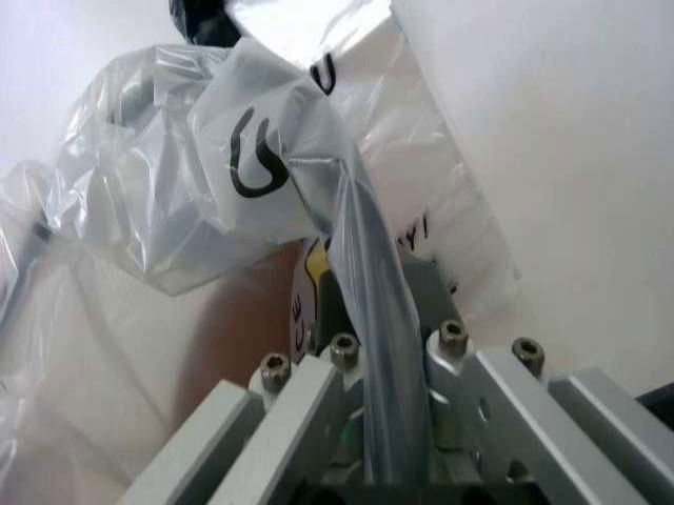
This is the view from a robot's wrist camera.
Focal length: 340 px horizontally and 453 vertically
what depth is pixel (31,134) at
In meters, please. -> 0.416
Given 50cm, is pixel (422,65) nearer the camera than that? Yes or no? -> yes
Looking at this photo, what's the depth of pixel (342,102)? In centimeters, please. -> 32.4
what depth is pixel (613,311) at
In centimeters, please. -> 37.6
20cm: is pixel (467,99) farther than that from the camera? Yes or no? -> yes
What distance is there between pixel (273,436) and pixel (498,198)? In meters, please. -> 0.351
